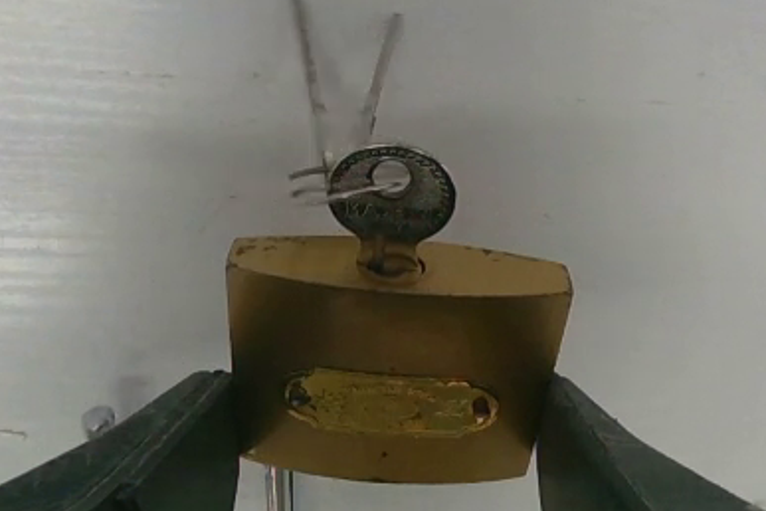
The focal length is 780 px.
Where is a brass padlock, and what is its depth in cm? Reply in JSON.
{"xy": [392, 361], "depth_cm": 12.9}
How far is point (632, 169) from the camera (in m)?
0.181
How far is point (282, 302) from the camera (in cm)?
12.7
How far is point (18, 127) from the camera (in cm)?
15.0
